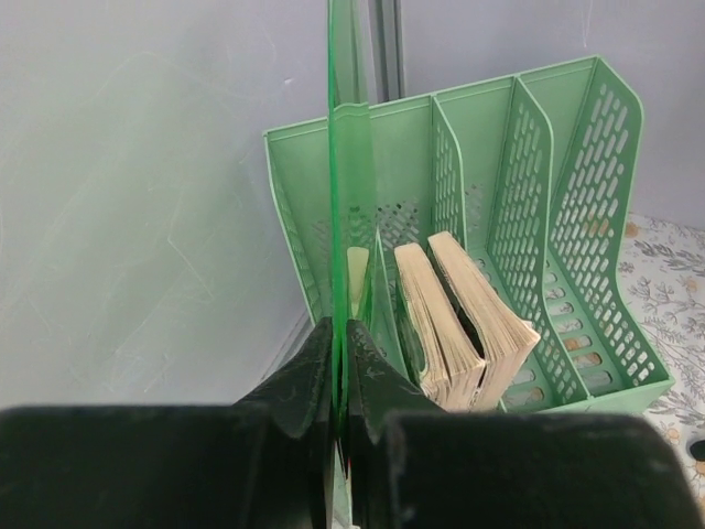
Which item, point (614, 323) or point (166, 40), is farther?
point (614, 323)

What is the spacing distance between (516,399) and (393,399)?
50.3cm

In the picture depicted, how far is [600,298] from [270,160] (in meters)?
0.40

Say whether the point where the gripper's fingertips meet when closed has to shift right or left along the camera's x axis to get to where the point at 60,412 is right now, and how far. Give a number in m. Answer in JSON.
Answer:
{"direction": "left", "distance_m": 0.018}

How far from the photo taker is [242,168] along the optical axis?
46.4 centimetres

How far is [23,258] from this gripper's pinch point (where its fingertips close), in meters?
0.26

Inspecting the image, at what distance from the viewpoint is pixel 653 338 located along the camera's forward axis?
558 mm

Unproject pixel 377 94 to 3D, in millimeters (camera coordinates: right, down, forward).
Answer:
(34, -240, 669)

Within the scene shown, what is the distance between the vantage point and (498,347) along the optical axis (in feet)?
1.19

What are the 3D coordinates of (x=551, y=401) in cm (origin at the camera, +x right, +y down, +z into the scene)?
(22.1, 15.3, 52.6)

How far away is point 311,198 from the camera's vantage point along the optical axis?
19.54 inches

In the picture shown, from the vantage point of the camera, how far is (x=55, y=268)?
12.69 inches

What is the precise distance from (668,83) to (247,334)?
1.800 ft

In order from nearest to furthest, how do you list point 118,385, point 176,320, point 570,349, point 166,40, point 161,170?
1. point 166,40
2. point 161,170
3. point 118,385
4. point 176,320
5. point 570,349

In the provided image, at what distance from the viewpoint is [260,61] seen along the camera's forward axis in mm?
438

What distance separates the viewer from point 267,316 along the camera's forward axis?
59.3cm

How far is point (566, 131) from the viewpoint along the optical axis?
1.670 ft

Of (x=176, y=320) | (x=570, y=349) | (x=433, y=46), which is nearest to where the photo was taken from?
(x=176, y=320)

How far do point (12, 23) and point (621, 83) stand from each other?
1.488 feet

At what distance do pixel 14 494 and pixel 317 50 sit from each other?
54.1 centimetres

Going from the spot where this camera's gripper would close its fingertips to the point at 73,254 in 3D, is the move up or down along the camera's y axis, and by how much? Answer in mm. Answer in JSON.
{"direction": "up", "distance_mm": 28}

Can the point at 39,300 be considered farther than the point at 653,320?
No

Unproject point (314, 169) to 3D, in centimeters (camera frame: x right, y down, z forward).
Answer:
(-3.8, -9.4, 47.0)

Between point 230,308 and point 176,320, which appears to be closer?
point 176,320

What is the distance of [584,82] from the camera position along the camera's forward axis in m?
0.46

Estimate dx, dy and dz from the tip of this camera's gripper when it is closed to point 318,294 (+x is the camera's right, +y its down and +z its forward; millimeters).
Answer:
(-36, 15, 402)

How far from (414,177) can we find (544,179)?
13.7cm
